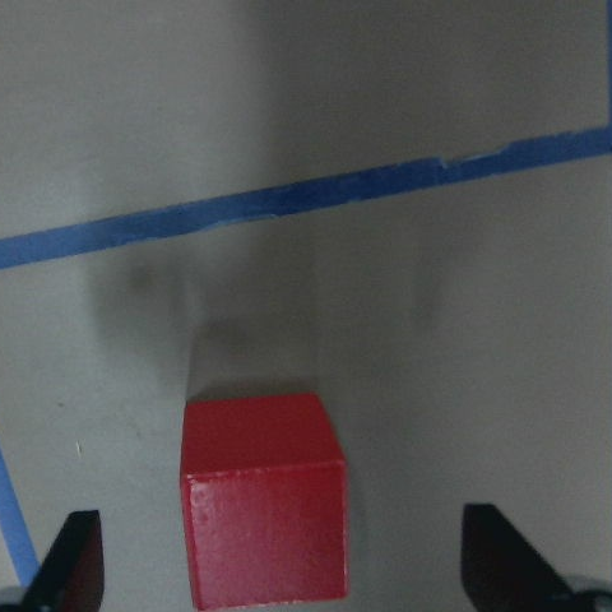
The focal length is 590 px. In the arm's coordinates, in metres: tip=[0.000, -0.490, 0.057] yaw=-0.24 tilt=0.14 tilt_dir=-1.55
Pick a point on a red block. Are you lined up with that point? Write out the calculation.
Red block: at (263, 471)
Spot straight below the gripper: (272, 494)
Gap right in the image ~ -0.003 m
Gap up in the image ~ 0.007 m
Image right, in the arm's axes = (cos(yaw), sin(yaw)) = (cos(-0.24), sin(-0.24)) = (0.971, -0.238)
Image up, in the arm's axes = (-sin(yaw), cos(yaw)) = (0.238, 0.971)
Move = gap right * image right + gap up * image up = -0.003 * (0.971, -0.238) + 0.007 * (0.238, 0.971) = (-0.001, 0.008) m
Goal = tip + move = (0.000, -0.490) + (-0.001, 0.008) = (-0.001, -0.482) m
Distance to move = sqrt((-0.001)**2 + 0.008**2) = 0.008 m
Lined up (within 0.02 m)? 0.008 < 0.02, so yes
